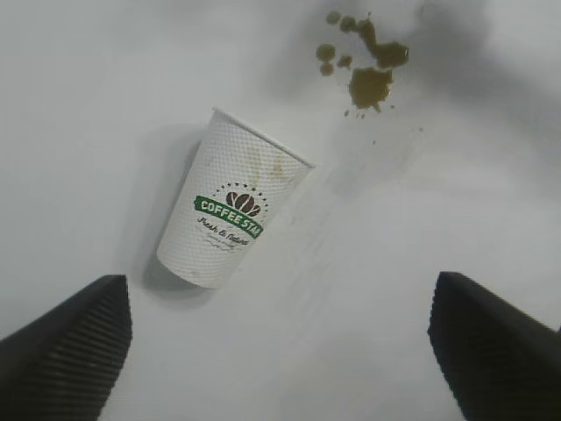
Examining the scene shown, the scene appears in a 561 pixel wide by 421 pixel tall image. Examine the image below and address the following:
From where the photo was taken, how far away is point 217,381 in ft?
1.232

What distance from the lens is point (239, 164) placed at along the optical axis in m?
0.294

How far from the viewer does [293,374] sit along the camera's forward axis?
37.3cm

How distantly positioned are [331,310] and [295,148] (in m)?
0.139

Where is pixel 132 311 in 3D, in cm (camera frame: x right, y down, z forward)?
(-12.9, 9.6, 38.3)

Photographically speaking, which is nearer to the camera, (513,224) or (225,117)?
(225,117)

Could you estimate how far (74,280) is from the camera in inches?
15.21

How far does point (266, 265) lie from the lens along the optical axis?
381 mm

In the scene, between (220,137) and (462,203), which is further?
(462,203)

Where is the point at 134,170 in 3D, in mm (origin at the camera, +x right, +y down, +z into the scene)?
(-131, -24, 393)

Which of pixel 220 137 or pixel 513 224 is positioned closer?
pixel 220 137

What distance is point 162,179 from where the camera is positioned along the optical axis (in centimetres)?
39.2

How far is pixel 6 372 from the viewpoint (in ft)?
0.243

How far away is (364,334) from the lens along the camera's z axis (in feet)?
1.218

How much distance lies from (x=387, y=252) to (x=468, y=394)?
273 millimetres

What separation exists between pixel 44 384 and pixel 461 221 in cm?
34.7

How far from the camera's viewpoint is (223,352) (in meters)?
0.377

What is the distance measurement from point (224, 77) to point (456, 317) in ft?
1.063

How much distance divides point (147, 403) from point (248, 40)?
1.048ft

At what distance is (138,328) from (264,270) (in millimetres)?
117

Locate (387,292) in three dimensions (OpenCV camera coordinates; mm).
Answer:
(84, 78, 373)
